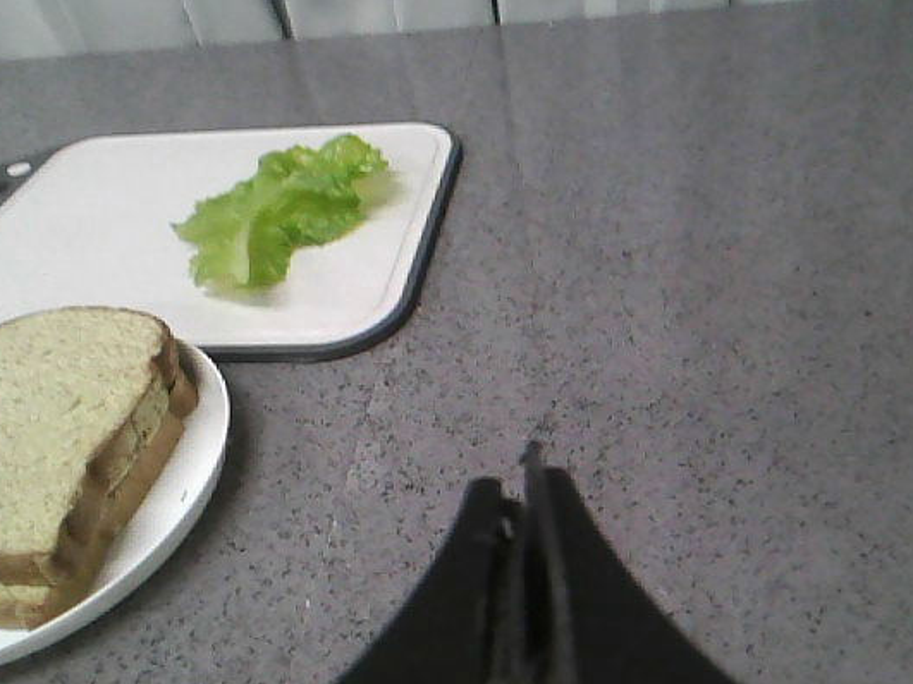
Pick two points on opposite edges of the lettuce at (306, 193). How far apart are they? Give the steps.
Physical span ≈ 13.7 cm
Edge pixels: (193, 274), (374, 146)
Span in the image = sqrt((374 - 193)^2 + (274 - 146)^2) = 222 px
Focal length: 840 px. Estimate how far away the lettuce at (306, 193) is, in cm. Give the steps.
Distance from the camera = focal length * physical span / span in the image = 840 * 13.7 / 222 = 51.8 cm
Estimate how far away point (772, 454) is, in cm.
35.2
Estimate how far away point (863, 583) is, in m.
0.304
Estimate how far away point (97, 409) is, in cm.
36.2
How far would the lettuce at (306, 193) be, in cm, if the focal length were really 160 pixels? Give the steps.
Distance from the camera = focal length * physical span / span in the image = 160 * 13.7 / 222 = 9.9 cm
